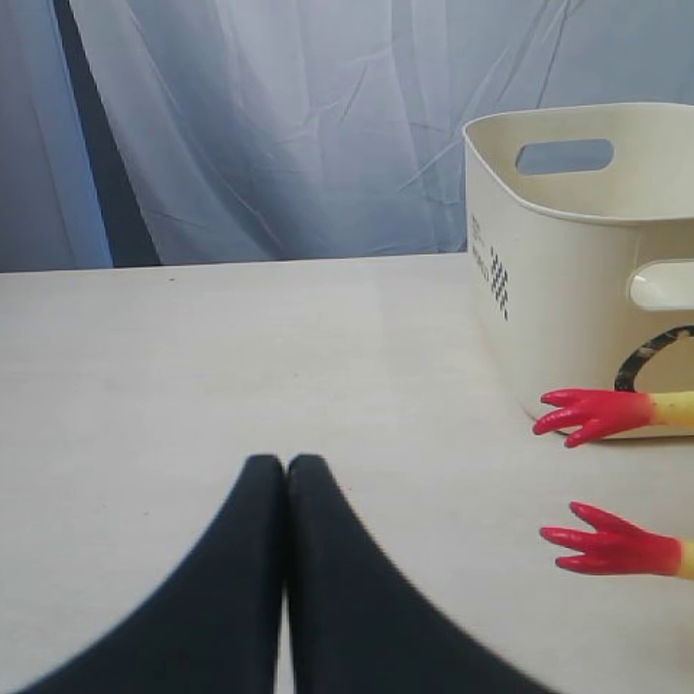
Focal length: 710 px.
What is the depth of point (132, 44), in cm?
85.7
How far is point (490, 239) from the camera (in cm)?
45.7
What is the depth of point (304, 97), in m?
0.798
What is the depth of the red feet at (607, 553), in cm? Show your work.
Real size ≈ 2.1 cm
Edges: (602, 575), (618, 518)
Apparent size = √((618 − 602)² + (575 − 518)²) = 59 px
Depth = focal length × real size ÷ apparent size = 710 × 2.1 ÷ 59 = 25.3 cm
